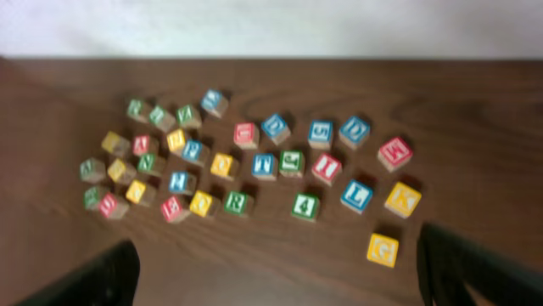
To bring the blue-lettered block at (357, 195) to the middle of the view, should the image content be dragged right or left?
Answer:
left
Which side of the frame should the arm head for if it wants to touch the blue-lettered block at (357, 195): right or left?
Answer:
right
